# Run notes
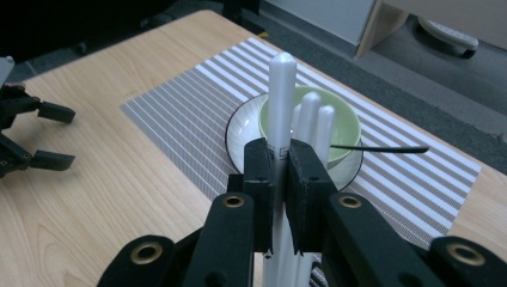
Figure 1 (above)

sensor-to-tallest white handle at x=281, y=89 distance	86 millimeters
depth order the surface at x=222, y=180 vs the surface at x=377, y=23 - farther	The surface at x=377, y=23
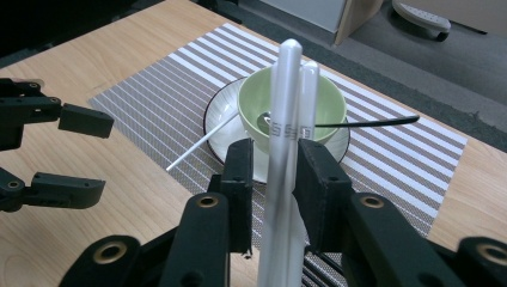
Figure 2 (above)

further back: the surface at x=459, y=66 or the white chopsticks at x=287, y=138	The surface at x=459, y=66
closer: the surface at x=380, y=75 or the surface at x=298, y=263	The surface at x=298, y=263
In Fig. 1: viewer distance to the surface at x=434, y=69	1456 millimeters
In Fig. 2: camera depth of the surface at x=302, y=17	1552 millimeters
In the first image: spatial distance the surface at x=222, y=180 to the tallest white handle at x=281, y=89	262 millimeters
